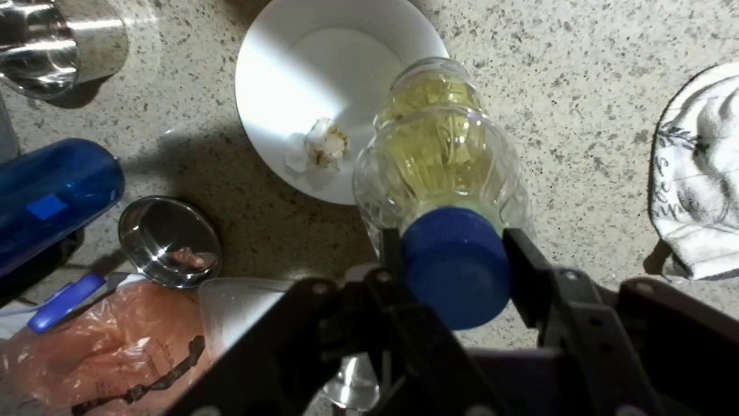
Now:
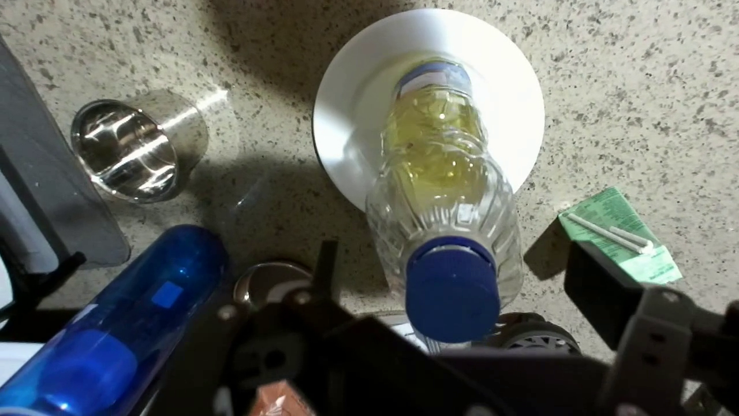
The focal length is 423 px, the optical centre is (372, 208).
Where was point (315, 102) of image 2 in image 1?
[242, 45]
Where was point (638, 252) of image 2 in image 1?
hidden
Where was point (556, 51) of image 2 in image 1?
[478, 58]
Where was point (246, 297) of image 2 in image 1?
[135, 227]
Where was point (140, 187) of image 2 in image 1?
[34, 78]
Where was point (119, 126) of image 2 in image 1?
[32, 12]
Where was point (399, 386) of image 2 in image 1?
on the gripper
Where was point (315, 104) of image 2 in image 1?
[242, 47]
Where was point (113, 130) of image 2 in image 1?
[24, 12]
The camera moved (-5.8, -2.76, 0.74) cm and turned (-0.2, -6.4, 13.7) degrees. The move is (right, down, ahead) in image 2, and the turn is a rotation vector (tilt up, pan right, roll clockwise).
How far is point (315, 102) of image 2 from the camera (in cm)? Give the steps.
Same point in image 1: (242, 45)
Lens distortion: small
Without the rotation = (242, 45) rotated by (0.2, 6.4, -13.7) degrees = (258, 77)
Disparity in x = 258 - 315 = -57 px
Pixels from centre = 258 - 372 = -114 px
Depth = (focal length * move right - pixels from centre * move ahead) / disparity = (423 * (-5.8) - (-114) * 0.74) / (-57) = (-2453.4 - (-84.36)) / (-57) = -2369.04 / (-57) = 41.6 cm
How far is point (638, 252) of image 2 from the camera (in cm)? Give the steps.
Same point in image 1: hidden, so can't triangulate
Estimated depth ~ 35.4 cm
